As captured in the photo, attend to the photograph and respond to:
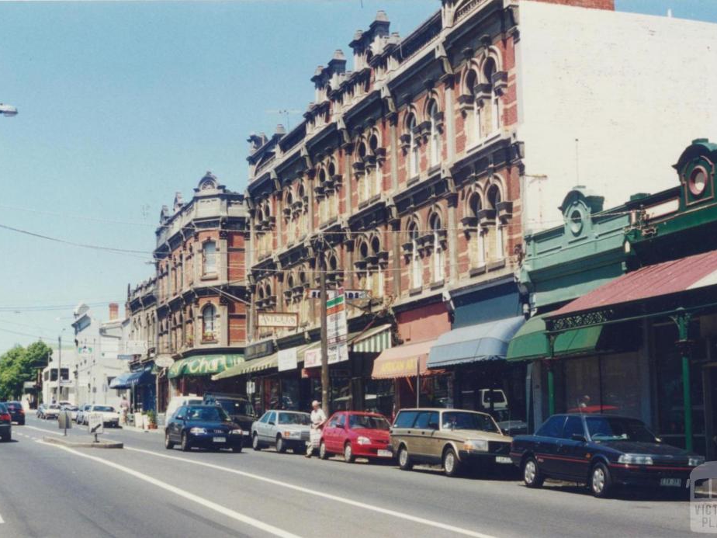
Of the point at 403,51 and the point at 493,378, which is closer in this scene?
the point at 493,378

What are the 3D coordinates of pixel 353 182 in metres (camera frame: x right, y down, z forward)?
(-0.20, -3.42, 40.97)

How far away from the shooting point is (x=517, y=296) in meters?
29.3

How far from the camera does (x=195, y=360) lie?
195 ft

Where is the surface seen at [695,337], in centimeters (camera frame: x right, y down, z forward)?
(755, 153, 2310)

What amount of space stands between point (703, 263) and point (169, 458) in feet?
47.3

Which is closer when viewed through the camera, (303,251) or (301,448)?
(301,448)

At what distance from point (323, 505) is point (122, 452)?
1557 cm

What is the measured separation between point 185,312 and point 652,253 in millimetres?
43547

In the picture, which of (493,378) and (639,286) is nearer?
(639,286)

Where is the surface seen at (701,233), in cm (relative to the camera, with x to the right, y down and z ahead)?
(742, -77, 2232)

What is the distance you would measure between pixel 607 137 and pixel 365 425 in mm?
11044

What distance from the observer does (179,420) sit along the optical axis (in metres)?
32.2

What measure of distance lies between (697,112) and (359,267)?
1403cm

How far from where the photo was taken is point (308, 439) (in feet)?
112

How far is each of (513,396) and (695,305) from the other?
11.0 meters

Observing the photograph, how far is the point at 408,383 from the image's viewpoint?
116 feet

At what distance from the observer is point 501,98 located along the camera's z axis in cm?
3034

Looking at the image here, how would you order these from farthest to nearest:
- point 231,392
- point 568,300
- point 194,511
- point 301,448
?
point 231,392, point 301,448, point 568,300, point 194,511

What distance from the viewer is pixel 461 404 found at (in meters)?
32.5

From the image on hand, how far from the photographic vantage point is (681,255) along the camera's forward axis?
23103mm

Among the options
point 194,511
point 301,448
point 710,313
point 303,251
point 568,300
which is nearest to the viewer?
point 194,511

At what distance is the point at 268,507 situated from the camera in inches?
607
